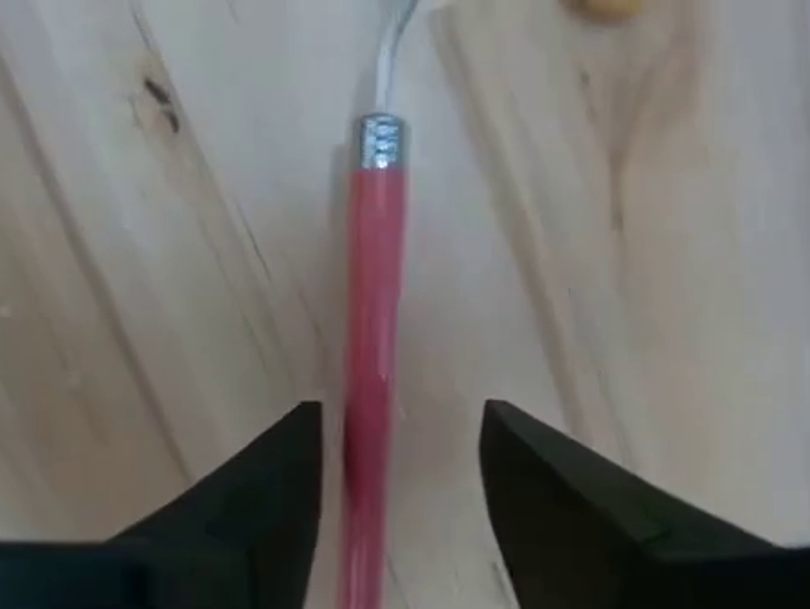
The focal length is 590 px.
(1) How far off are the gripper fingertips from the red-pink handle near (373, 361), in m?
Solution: Approximately 0.014 meters.
